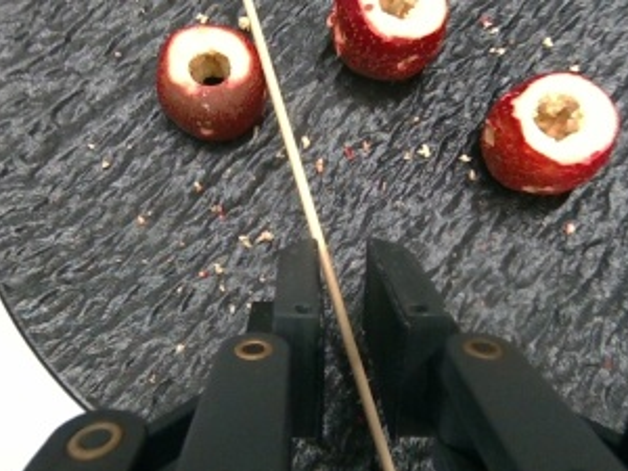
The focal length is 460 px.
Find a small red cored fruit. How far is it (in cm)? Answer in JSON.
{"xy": [551, 120], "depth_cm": 11.5}
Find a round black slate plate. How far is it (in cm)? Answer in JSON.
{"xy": [608, 298], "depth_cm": 11.6}
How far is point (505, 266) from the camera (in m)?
0.123
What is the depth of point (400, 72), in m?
0.127
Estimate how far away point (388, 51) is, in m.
0.120
